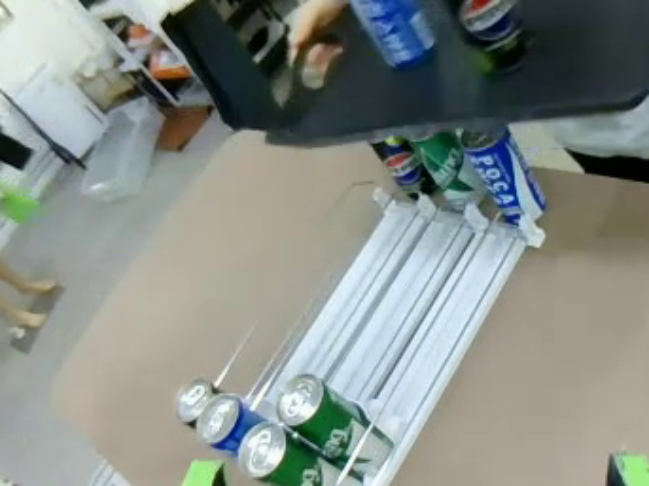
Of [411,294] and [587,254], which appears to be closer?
[587,254]

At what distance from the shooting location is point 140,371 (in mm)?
996

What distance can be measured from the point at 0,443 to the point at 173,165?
5.210 ft

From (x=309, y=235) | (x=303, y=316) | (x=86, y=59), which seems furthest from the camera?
(x=86, y=59)

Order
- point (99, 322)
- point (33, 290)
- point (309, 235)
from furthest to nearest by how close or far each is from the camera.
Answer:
point (33, 290) → point (99, 322) → point (309, 235)

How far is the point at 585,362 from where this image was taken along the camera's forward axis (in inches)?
23.85

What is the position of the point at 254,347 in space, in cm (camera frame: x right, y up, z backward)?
(-9.2, -13.4, -88.2)

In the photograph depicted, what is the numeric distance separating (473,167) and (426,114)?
0.455 feet

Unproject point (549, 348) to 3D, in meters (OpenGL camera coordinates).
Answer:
(0.217, -0.104, -0.637)

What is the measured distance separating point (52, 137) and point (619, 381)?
12.678 feet

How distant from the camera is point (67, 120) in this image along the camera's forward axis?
3844 millimetres

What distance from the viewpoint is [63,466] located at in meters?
2.50

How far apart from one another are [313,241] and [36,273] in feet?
10.33

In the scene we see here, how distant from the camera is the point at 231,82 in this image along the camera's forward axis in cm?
270.6

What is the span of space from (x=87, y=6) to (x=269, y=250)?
3893mm

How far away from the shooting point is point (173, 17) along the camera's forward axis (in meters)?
2.50

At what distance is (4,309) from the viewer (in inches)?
122.12

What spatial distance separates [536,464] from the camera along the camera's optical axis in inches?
22.56

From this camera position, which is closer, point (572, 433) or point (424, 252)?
point (572, 433)

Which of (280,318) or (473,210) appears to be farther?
(280,318)

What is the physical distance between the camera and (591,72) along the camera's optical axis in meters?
0.49

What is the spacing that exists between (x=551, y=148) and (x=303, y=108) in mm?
1524

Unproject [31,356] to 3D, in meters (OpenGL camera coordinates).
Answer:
(-1.455, -0.542, -3.151)
